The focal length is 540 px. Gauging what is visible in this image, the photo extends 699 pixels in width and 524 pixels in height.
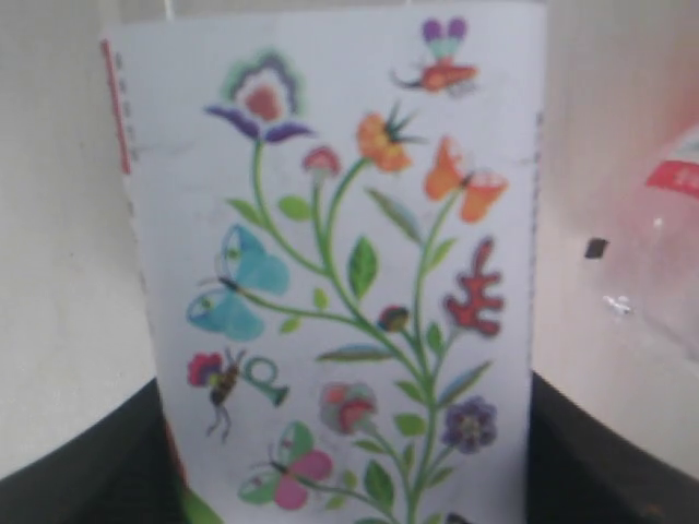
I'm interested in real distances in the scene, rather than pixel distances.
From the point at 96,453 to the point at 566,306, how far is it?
0.422ft

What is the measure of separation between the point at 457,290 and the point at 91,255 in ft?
0.306

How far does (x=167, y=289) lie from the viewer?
0.226 ft

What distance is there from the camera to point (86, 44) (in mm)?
112

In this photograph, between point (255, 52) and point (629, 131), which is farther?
point (629, 131)

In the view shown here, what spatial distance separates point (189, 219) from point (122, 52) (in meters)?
0.020

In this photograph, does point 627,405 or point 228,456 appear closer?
point 228,456

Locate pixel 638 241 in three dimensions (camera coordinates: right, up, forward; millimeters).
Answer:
(83, 0, 155)

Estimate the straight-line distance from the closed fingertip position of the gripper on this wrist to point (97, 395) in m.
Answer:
0.067

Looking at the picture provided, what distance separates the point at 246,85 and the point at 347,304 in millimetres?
29

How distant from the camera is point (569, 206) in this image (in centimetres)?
14.7

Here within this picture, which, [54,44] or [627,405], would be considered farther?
[627,405]

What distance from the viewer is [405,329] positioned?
2.77 inches

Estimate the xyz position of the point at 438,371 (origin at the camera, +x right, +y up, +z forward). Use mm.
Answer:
(12, -17, 72)

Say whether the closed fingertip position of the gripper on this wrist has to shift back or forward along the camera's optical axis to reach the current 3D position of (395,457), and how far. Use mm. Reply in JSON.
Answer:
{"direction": "back", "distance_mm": 45}

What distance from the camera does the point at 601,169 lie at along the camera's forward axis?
0.146 m

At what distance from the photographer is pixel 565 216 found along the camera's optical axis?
0.484ft

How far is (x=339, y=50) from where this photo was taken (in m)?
0.061

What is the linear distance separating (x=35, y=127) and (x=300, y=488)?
0.310ft

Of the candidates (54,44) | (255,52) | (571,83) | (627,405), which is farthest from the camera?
(627,405)

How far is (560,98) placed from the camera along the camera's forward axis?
13.7cm

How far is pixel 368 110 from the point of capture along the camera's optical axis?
0.206ft

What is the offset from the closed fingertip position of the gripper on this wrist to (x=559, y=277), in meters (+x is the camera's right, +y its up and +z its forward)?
(0.058, 0.023, 0.033)

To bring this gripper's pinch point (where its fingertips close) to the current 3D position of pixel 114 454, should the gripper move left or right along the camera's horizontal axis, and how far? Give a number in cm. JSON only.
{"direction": "left", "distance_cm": 3.2}

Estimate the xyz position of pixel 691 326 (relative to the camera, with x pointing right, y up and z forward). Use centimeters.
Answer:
(10.6, -2.7, 16.8)

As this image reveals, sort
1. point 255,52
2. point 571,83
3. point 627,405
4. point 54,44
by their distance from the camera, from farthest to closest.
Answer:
point 627,405, point 571,83, point 54,44, point 255,52

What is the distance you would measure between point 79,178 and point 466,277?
93 millimetres
